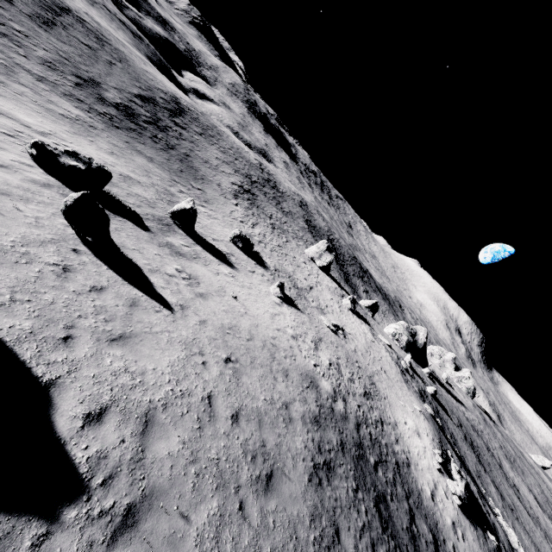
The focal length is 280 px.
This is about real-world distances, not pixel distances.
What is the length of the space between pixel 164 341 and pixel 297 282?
27031 mm

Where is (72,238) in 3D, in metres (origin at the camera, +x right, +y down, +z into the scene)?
(-7.29, -1.35, 9.91)

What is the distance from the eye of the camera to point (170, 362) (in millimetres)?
8344

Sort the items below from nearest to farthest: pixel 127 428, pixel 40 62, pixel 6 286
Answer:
1. pixel 127 428
2. pixel 6 286
3. pixel 40 62

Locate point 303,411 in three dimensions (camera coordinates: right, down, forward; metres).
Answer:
(1.18, 5.90, 11.99)

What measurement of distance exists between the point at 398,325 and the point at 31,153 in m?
62.6

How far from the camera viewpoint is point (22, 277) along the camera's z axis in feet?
22.8

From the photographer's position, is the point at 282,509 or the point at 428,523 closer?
the point at 282,509

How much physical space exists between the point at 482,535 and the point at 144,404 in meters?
25.7

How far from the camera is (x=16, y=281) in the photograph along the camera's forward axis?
6.75 meters

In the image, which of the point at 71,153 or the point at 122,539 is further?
the point at 71,153

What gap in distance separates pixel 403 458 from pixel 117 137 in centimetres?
3747

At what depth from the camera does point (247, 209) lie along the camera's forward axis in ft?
155

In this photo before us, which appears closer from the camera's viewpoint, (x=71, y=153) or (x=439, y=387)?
(x=71, y=153)

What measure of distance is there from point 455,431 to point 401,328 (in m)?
22.5

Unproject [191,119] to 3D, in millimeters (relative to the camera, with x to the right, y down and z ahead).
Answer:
(-16574, -30540, 53844)

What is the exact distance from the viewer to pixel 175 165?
3641 centimetres

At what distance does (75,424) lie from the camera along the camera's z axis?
5355 millimetres

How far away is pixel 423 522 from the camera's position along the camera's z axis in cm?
1410

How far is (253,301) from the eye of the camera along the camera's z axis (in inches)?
752

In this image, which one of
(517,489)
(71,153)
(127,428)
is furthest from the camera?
(517,489)

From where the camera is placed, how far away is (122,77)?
131 ft

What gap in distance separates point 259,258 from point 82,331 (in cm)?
2457
